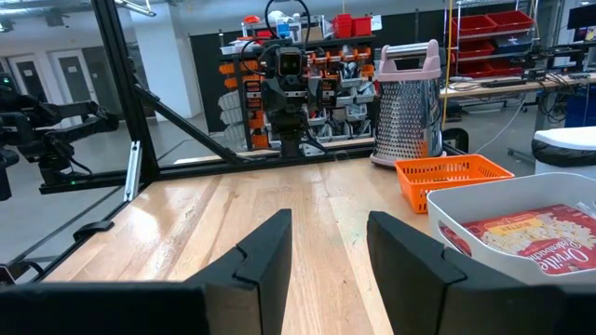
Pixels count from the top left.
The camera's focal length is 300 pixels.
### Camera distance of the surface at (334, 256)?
40.5 centimetres

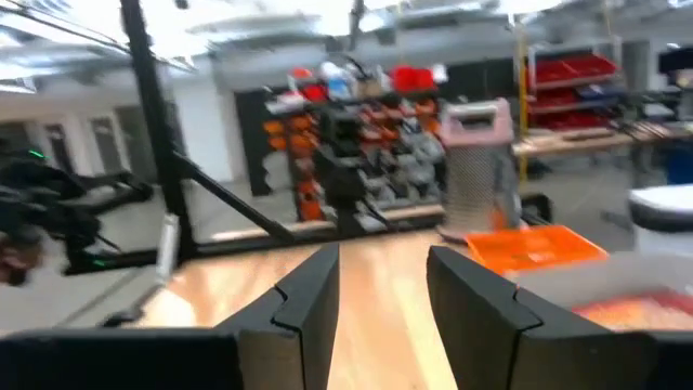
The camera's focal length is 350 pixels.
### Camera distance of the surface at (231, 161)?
493.0 centimetres

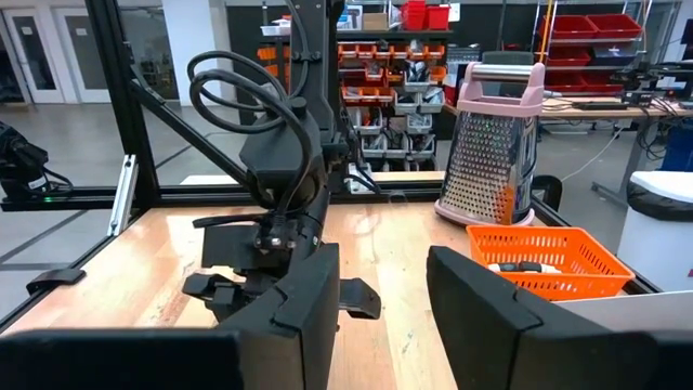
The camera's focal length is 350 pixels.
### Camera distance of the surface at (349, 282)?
26.9 centimetres

